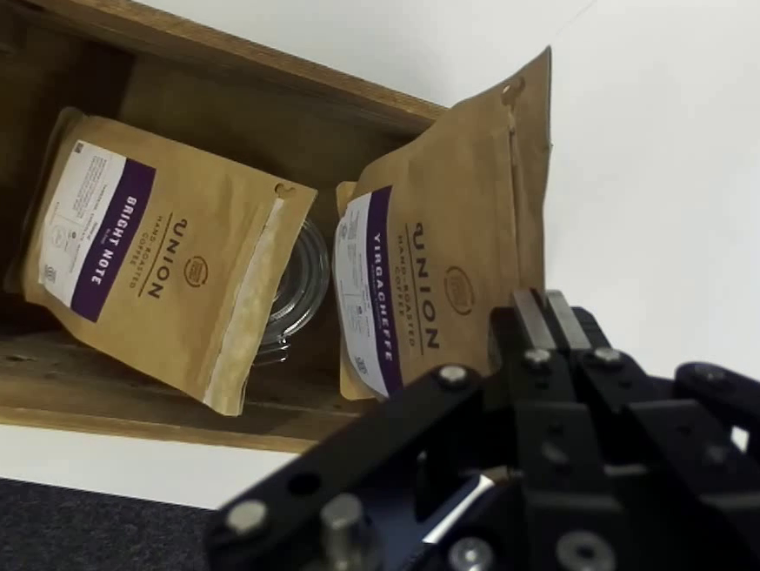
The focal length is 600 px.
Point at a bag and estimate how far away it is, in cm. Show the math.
Position in the image: (162, 225)
Edges: (117, 357), (189, 147)
Span in pixels = √((189 − 117)² + (357 − 147)²) = 222 px
True span ≈ 12.5 cm
Depth = focal length × true span / span in pixels = 600 × 12.5 / 222 = 33.8 cm
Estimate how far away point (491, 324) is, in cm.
15.3
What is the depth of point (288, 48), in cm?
44.9
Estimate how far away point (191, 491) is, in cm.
47.6
